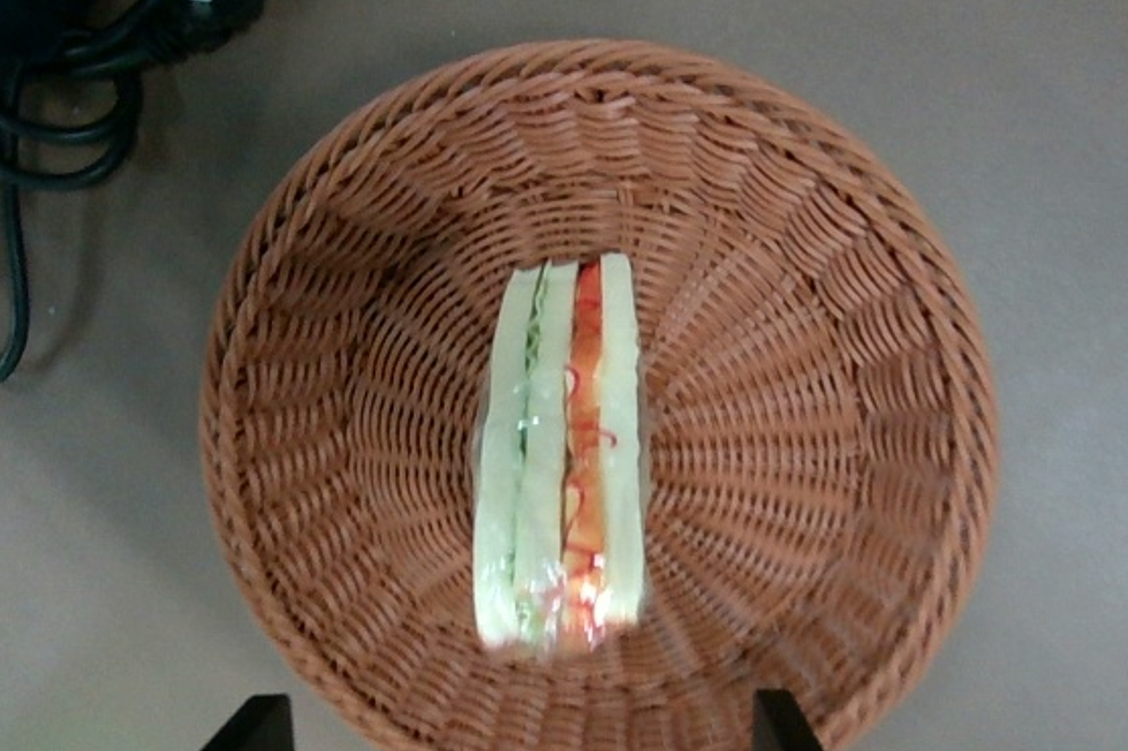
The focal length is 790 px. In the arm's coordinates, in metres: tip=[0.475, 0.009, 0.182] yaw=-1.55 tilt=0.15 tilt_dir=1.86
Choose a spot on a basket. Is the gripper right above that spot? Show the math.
Basket: at (749, 423)
Spot straight below the gripper: (607, 589)
Offset right in the picture ≈ 0.041 m
Offset up in the picture ≈ 0.027 m
Picture right, in the arm's axes = (cos(yaw), sin(yaw)) = (cos(-1.55), sin(-1.55)) = (0.021, -1.000)
Picture up, in the arm's axes = (-sin(yaw), cos(yaw)) = (1.000, 0.021)
Move = offset right × picture right + offset up × picture up = 0.041 × (0.021, -1.000) + 0.027 × (1.000, 0.021) = (0.028, -0.040) m
Target = tip + move = (0.475, 0.009) + (0.028, -0.040) = (0.503, -0.031) m
Distance to move = √(0.028² + (-0.040)²) = 0.049 m
Lined up (within 0.02 m)? 0.049 ≥ 0.02, so no
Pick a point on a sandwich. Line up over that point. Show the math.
Sandwich: at (560, 453)
Spot straight below the gripper: (607, 589)
Offset right in the picture ≈ -0.018 m
Offset up in the picture ≈ 0.031 m
Picture right, in the arm's axes = (cos(yaw), sin(yaw)) = (cos(-1.55), sin(-1.55)) = (0.021, -1.000)
Picture up, in the arm's axes = (-sin(yaw), cos(yaw)) = (1.000, 0.021)
Move = offset right × picture right + offset up × picture up = -0.018 × (0.021, -1.000) + 0.031 × (1.000, 0.021) = (0.031, 0.019) m
Target = tip + move = (0.475, 0.009) + (0.031, 0.019) = (0.506, 0.028) m
Distance to move = √(0.031² + 0.019²) = 0.036 m
Lined up before moving (within 0.02 m)? 0.036 ≥ 0.02, so no
